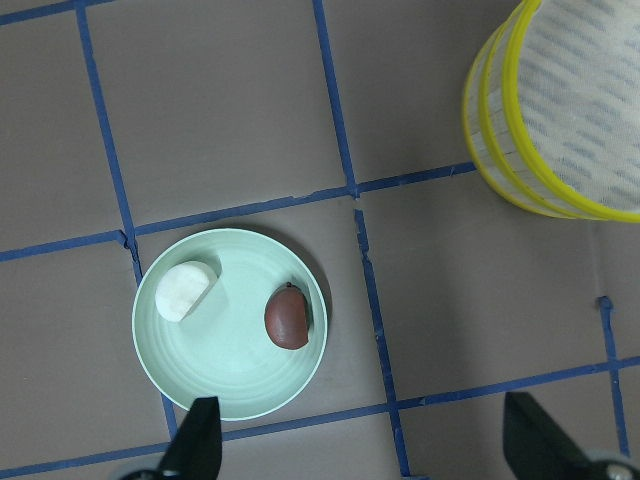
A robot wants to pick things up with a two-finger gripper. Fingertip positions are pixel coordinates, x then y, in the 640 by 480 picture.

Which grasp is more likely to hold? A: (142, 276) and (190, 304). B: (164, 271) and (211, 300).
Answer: B

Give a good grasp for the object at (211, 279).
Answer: [[163, 267], [211, 304]]

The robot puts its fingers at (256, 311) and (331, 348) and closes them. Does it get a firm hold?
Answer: Yes

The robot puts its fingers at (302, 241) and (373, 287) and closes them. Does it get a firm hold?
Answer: No

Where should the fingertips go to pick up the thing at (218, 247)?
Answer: [[257, 309], [329, 356]]

